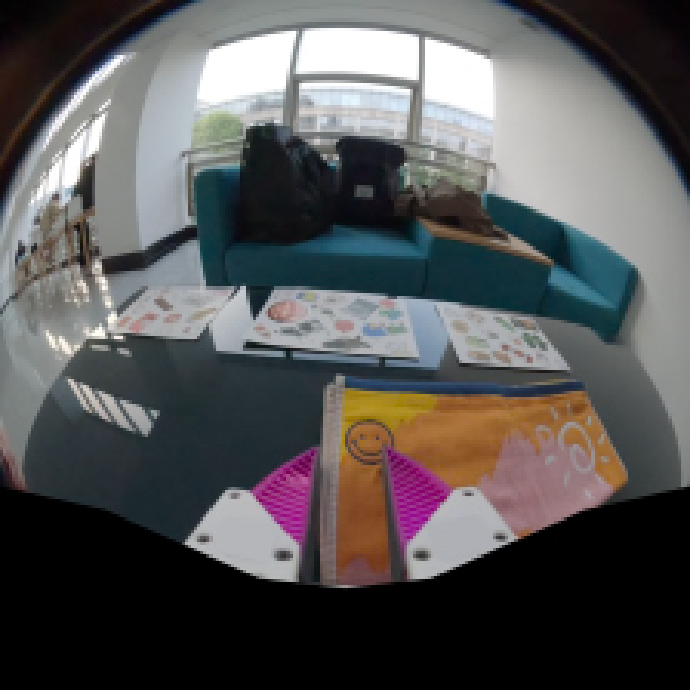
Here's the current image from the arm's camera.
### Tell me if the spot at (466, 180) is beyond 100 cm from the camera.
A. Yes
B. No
A

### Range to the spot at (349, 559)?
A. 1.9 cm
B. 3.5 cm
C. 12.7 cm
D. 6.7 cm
C

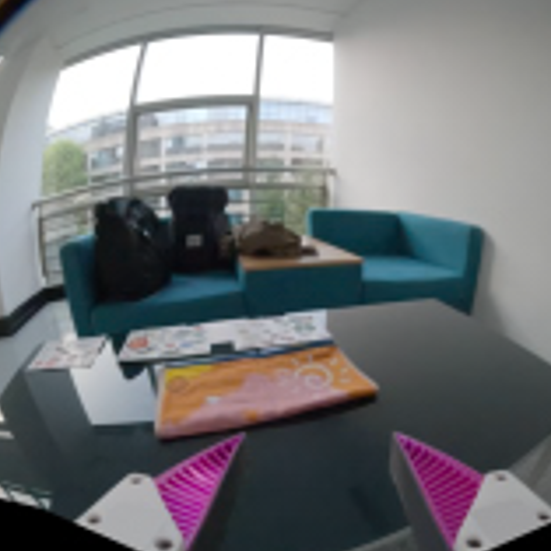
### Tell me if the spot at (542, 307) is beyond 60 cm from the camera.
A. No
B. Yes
B

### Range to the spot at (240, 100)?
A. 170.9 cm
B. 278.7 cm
B

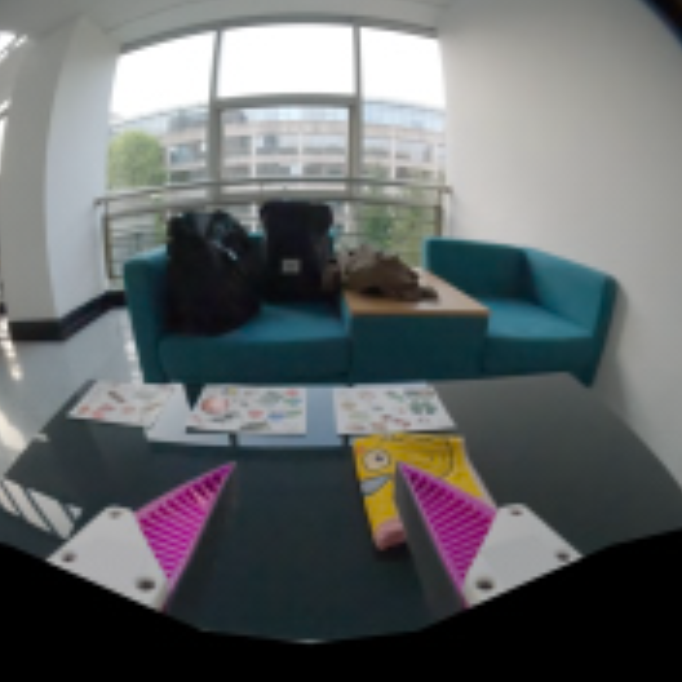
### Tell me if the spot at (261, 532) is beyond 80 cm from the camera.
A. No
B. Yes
A

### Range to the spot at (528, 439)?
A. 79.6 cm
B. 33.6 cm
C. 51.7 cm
C

